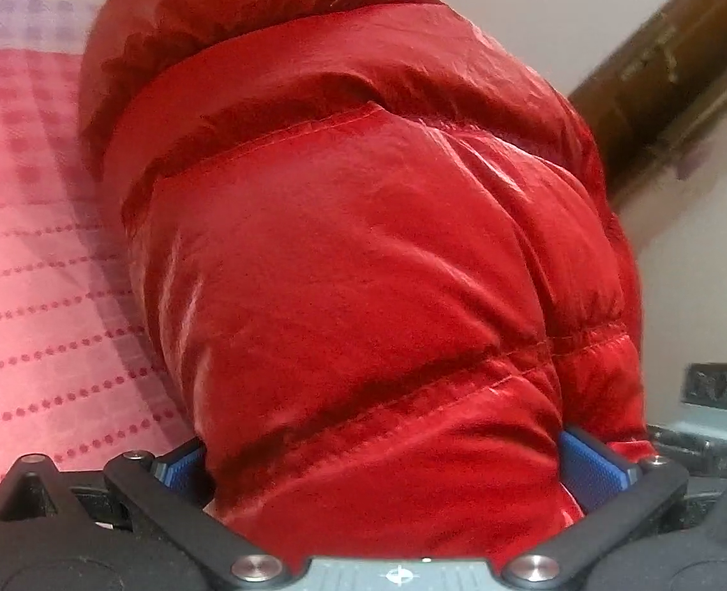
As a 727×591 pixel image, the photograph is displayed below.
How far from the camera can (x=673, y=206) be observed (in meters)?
1.22

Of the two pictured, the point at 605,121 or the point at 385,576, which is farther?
the point at 605,121

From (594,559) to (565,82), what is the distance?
88.2 centimetres

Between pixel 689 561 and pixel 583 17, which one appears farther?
pixel 583 17

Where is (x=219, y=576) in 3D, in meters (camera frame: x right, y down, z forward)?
(-0.022, 0.040, 0.060)

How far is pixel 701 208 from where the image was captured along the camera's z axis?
4.218 ft

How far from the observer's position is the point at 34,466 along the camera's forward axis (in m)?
0.08

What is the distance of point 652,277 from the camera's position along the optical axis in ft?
4.65

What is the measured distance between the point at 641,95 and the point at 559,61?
1.245ft

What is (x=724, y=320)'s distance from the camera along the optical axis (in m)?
1.24

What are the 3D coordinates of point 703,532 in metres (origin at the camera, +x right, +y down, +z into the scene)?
(0.056, 0.038, 0.057)

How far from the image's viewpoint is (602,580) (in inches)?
2.06

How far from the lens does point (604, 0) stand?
23.85 inches

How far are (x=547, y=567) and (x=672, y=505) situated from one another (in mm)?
38

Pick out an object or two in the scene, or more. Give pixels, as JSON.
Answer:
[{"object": "red puffer jacket", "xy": [378, 287]}]

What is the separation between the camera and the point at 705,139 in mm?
1039

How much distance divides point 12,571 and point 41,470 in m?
0.04
